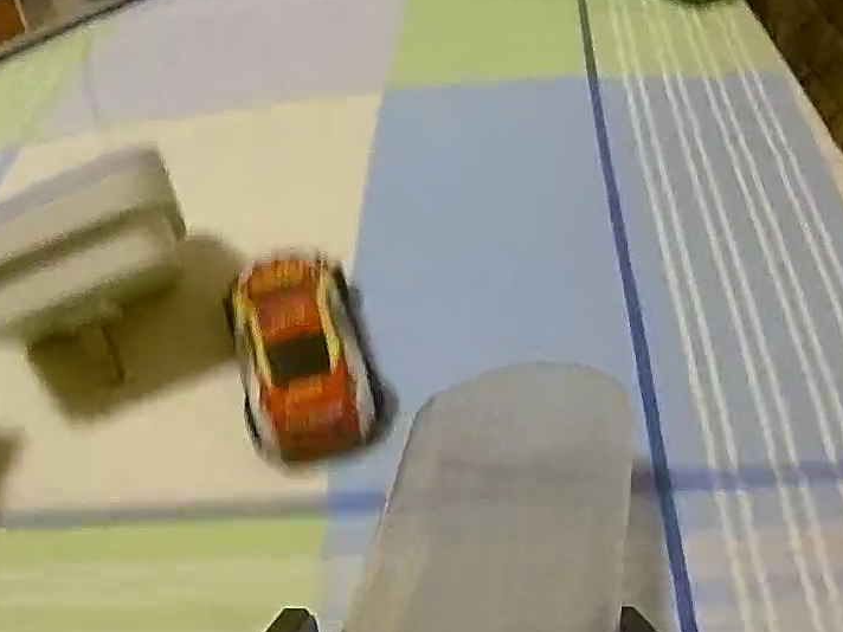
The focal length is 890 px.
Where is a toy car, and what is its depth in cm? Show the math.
Pixel: (313, 391)
Edges: (241, 368), (365, 343)
Apparent span = sqrt((365 - 241)^2 + (368 - 343)^2) = 126 px
Physical span: about 3.0 cm
Distance = focal length * physical span / apparent span = 890 * 3.0 / 126 = 21.2 cm
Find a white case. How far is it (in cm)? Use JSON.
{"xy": [49, 262], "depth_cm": 18.9}
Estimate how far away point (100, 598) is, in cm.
18.6
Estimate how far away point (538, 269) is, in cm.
24.1
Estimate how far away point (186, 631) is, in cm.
18.0
